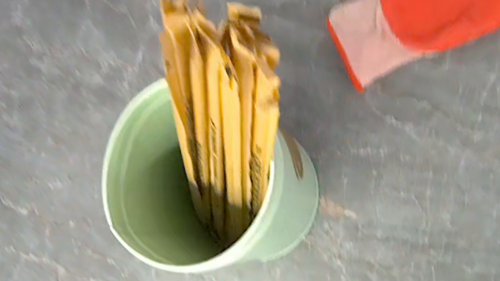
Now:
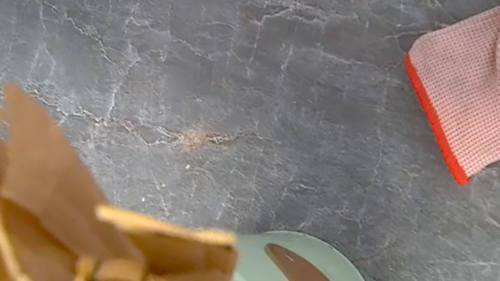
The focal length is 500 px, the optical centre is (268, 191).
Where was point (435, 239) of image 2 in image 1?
[346, 125]
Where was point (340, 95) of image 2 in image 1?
[289, 44]
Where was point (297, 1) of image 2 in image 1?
out of view
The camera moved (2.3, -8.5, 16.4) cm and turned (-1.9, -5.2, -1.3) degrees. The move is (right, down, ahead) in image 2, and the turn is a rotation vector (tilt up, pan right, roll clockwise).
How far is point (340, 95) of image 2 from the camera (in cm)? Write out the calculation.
Match in image 1: (289, 44)
Lens distortion: small, but non-square pixels can throw off triangulation
Depth by eye ≈ 26.5 cm
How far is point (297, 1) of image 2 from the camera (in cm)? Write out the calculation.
Match in image 1: out of view, so can't triangulate
Depth by eye ≈ 27.6 cm
